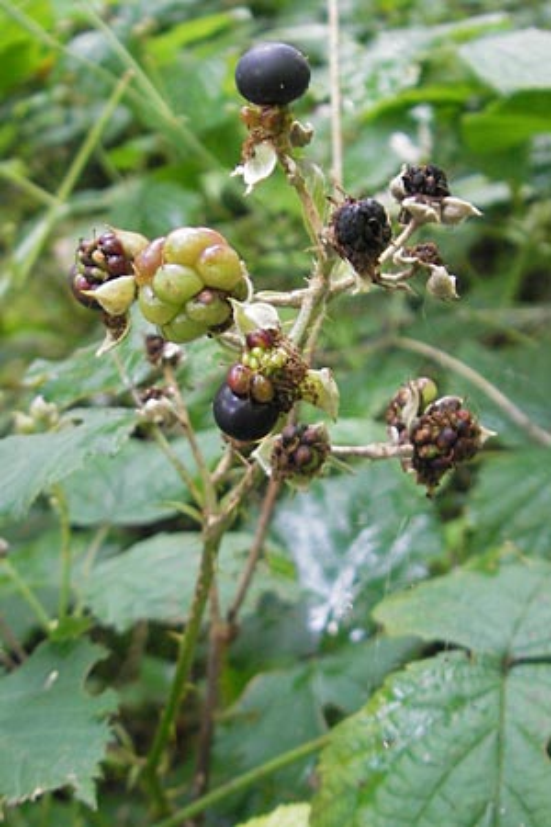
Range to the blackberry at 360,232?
~18.3 cm
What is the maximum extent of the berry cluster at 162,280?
~2.1 cm
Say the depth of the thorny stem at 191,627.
~22.1 cm
